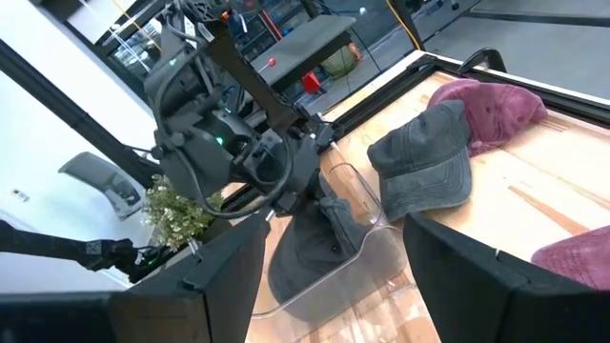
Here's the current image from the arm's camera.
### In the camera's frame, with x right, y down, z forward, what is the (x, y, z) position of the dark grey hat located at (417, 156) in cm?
(16.3, -2.3, 47.3)

